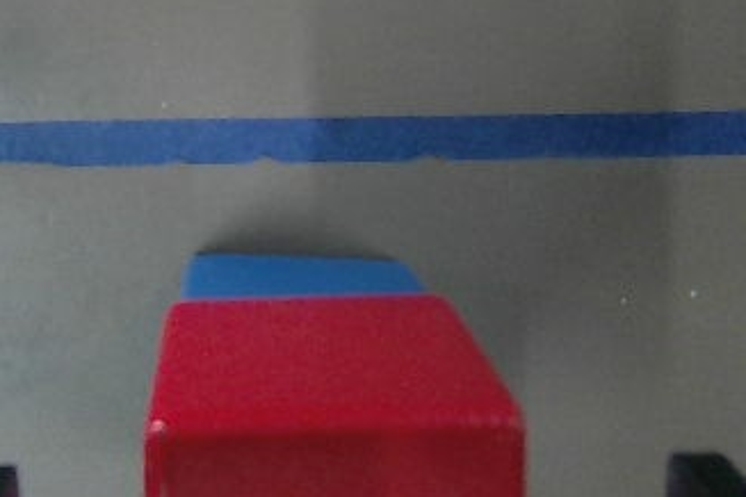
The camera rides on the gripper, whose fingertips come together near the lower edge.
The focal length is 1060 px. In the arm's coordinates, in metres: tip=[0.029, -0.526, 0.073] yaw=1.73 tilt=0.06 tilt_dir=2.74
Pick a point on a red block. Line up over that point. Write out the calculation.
Red block: pixel (336, 489)
Where the gripper would land: (335, 482)
Error right in the image ≈ -0.002 m
Error up in the image ≈ 0.008 m
Image right, in the arm's axes = (cos(yaw), sin(yaw)) = (cos(1.73), sin(1.73)) = (-0.159, 0.987)
Image up, in the arm's axes = (-sin(yaw), cos(yaw)) = (-0.987, -0.159)
Move = error right · image right + error up · image up = -0.002 · (-0.159, 0.987) + 0.008 · (-0.987, -0.159) = (-0.008, -0.003) m
Target = tip + move = (0.029, -0.526) + (-0.008, -0.003) = (0.021, -0.529) m
Distance to move = √((-0.008)² + (-0.003)²) = 0.009 m
Lined up already (within 0.02 m)? 0.009 < 0.02, so yes
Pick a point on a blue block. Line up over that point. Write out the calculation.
Blue block: pixel (302, 279)
Where the gripper would land: (335, 482)
Error right in the image ≈ 0.000 m
Error up in the image ≈ 0.018 m
Image right, in the arm's axes = (cos(yaw), sin(yaw)) = (cos(1.73), sin(1.73)) = (-0.159, 0.987)
Image up, in the arm's axes = (-sin(yaw), cos(yaw)) = (-0.987, -0.159)
Move = error right · image right + error up · image up = 0.000 · (-0.159, 0.987) + 0.018 · (-0.987, -0.159) = (-0.018, -0.003) m
Target = tip + move = (0.029, -0.526) + (-0.018, -0.003) = (0.011, -0.529) m
Distance to move = √((-0.018)² + (-0.003)²) = 0.018 m
Lined up already (within 0.02 m)? 0.018 < 0.02, so yes
